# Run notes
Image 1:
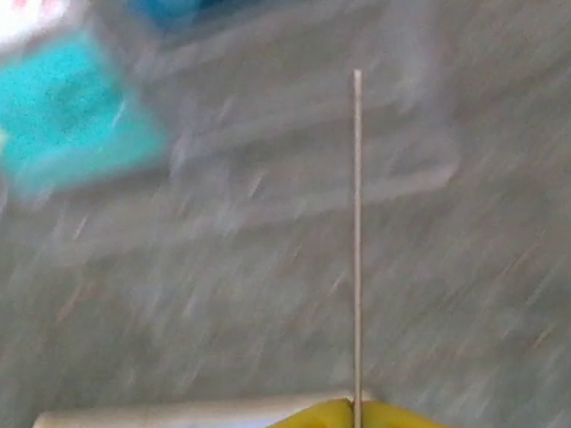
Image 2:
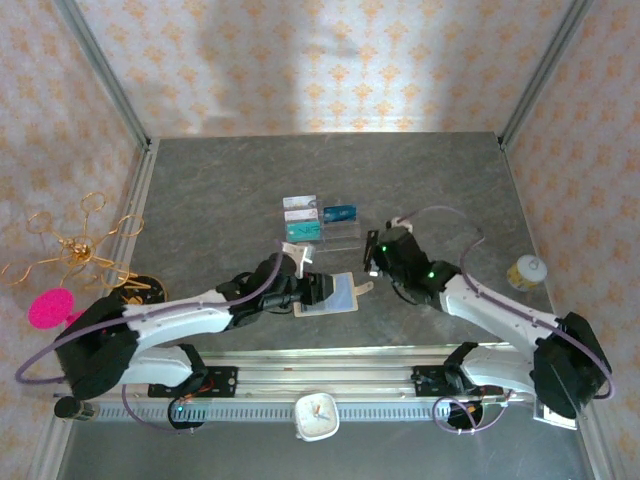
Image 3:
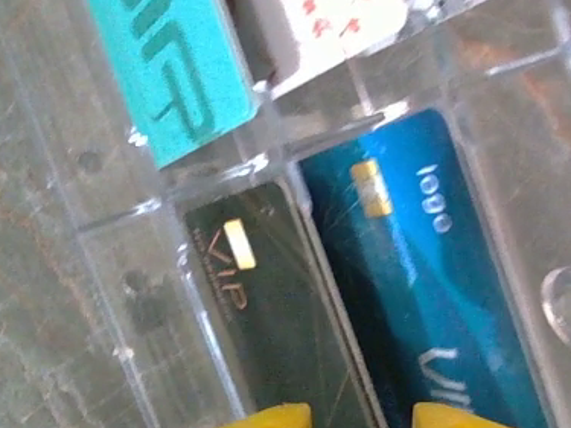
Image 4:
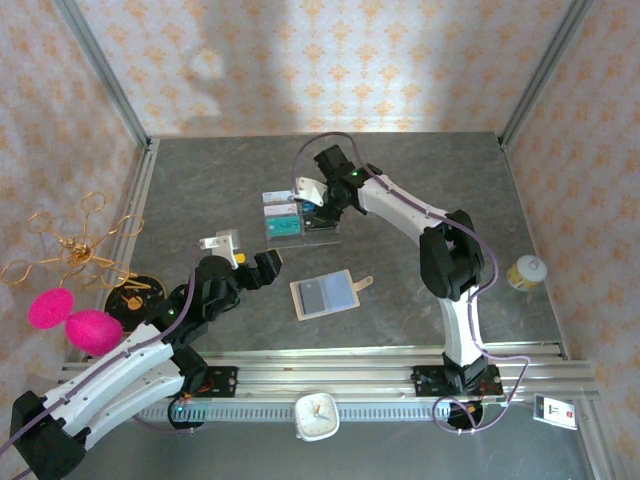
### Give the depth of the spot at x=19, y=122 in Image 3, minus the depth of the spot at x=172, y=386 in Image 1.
-2.8 inches

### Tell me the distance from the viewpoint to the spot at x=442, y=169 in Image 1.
approximately 8.2 inches

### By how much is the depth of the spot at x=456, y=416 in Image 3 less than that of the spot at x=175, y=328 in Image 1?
6.8 inches

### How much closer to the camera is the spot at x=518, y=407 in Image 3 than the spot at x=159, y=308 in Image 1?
6.4 inches

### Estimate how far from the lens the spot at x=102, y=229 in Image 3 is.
approximately 7.0 inches

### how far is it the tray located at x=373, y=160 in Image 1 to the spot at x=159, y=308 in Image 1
approximately 4.4 inches

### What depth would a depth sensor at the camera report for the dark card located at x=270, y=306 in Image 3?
approximately 5.0 inches

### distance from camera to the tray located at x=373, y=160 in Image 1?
approximately 8.8 inches

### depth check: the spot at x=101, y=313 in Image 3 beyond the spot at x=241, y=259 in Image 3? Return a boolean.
true

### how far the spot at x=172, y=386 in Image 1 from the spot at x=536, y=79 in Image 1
approximately 7.2 inches

